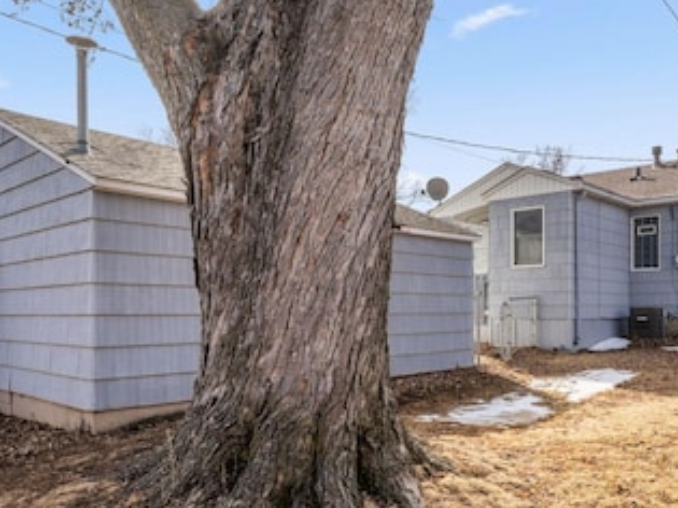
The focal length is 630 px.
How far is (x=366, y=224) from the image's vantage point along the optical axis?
3140 mm

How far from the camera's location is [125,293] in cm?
629

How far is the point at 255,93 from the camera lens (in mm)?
3184

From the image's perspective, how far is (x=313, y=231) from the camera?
120 inches

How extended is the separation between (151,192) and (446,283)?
4877mm

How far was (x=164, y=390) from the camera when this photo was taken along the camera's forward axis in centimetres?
653

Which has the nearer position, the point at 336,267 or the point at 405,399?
the point at 336,267

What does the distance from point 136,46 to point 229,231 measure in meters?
1.30

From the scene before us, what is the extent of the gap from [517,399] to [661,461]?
3.03 m

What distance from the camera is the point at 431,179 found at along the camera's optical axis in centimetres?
1240

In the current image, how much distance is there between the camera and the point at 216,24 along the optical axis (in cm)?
342

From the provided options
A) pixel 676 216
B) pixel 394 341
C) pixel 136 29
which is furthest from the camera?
pixel 676 216

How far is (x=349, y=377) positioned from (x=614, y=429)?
361cm

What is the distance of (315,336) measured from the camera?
3063 mm

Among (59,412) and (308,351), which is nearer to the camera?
(308,351)

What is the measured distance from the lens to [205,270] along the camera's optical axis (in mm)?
3378

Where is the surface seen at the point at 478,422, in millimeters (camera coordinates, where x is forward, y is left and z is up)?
(6004, -1385, -1670)

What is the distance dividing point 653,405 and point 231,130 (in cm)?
580

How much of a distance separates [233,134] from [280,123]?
0.27m

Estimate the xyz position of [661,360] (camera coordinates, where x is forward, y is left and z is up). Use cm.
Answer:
(1041, -558, -185)

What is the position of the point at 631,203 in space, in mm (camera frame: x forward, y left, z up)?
(13373, -6331, 1060)

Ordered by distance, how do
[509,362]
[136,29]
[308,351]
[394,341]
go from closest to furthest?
[308,351] < [136,29] < [394,341] < [509,362]

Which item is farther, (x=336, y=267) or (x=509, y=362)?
(x=509, y=362)
